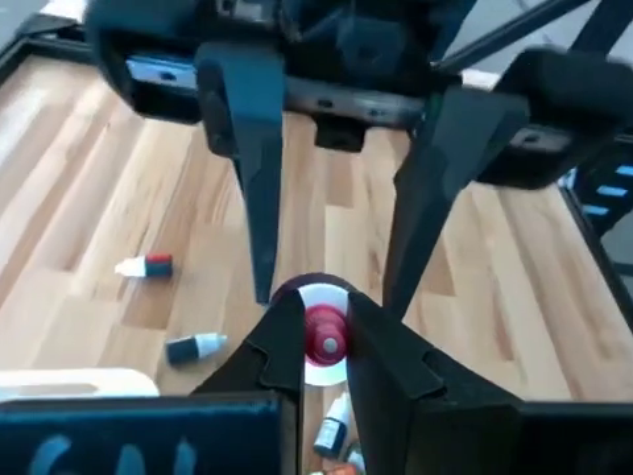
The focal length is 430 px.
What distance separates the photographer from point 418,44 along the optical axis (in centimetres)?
15.6

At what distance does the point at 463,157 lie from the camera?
0.147 metres

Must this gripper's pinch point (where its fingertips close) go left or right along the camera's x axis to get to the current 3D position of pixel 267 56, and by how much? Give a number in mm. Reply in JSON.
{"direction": "left", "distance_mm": 21}

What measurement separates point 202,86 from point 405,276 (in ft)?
0.311

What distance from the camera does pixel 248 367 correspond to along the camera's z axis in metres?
0.066

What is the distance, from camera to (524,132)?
0.171m

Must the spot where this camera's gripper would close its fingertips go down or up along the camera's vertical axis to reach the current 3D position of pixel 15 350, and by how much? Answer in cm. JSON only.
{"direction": "down", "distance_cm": 6.7}

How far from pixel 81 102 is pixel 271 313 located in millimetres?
556

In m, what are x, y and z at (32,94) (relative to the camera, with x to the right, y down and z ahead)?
(-0.358, -0.180, 0.517)

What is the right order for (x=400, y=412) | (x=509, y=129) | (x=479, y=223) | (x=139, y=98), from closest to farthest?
(x=400, y=412) → (x=509, y=129) → (x=139, y=98) → (x=479, y=223)

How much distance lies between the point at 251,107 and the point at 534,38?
57.5cm

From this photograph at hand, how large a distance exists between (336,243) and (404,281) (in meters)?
0.313

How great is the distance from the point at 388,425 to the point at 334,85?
128 mm

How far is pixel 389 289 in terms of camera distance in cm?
14.1

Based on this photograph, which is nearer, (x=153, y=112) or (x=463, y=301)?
(x=153, y=112)

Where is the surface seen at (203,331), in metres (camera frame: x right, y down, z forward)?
(-0.096, 0.080, 0.356)

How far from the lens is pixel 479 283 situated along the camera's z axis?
453mm

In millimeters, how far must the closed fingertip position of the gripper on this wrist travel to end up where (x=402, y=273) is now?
38

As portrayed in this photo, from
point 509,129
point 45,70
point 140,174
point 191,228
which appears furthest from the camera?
point 45,70

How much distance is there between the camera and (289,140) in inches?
21.82

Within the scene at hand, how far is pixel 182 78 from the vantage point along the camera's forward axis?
0.164 meters

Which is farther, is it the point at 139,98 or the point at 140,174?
the point at 140,174

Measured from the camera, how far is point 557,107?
5.90 inches

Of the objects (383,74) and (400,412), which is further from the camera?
(383,74)

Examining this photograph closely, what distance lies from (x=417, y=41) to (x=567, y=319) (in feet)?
1.291

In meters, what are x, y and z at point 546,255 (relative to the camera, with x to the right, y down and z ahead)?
(0.264, 0.021, 0.501)

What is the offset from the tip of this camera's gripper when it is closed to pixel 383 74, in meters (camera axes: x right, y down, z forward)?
(0.020, -0.080, 0.050)
